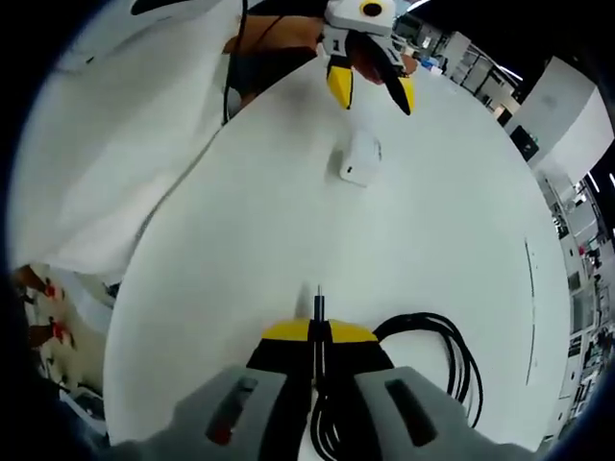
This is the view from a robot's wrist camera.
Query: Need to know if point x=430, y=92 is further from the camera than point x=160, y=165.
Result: Yep.
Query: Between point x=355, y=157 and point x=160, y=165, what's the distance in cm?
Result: Roughly 19.1 centimeters.
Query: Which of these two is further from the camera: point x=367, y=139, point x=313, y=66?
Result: I think point x=313, y=66.
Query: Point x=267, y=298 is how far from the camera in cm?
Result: About 13.8 centimeters from the camera.
